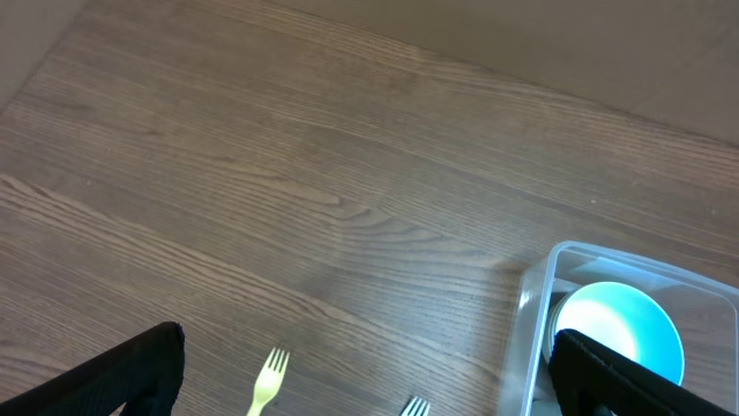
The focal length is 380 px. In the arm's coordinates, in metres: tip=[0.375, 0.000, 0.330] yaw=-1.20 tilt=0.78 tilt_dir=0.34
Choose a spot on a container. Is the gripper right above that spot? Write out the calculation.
Container: at (699, 302)
Going straight down, the gripper lands at: (358, 337)
Gap right in the picture ≈ 0.331 m
Gap up in the picture ≈ 0.035 m
Picture right, in the arm's axes = (cos(yaw), sin(yaw)) = (cos(-1.20), sin(-1.20)) = (0.362, -0.932)
Picture up, in the arm's axes = (-sin(yaw), cos(yaw)) = (0.932, 0.362)
Move = gap right × picture right + gap up × picture up = 0.331 × (0.362, -0.932) + 0.035 × (0.932, 0.362) = (0.152, -0.296) m
Target = tip + move = (0.375, 0.000) + (0.152, -0.296) = (0.527, -0.296) m
Length of the move = √(0.152² + (-0.296)²) = 0.333 m
Lined up (within 0.02 m)? 0.333 ≥ 0.02, so no
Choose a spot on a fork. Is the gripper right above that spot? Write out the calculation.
Fork: at (270, 377)
Going straight down, the gripper lands at: (358, 337)
Gap right in the picture ≈ -0.093 m
Gap up in the picture ≈ -0.041 m
Picture right, in the arm's axes = (cos(yaw), sin(yaw)) = (cos(-1.20), sin(-1.20)) = (0.362, -0.932)
Picture up, in the arm's axes = (-sin(yaw), cos(yaw)) = (0.932, 0.362)
Move = gap right × picture right + gap up × picture up = -0.093 × (0.362, -0.932) + (-0.041) × (0.932, 0.362) = (-0.072, 0.072) m
Target = tip + move = (0.375, 0.000) + (-0.072, 0.072) = (0.303, 0.072) m
Length of the move = √((-0.072)² + 0.072²) = 0.102 m
Lined up (within 0.02 m)? 0.102 ≥ 0.02, so no
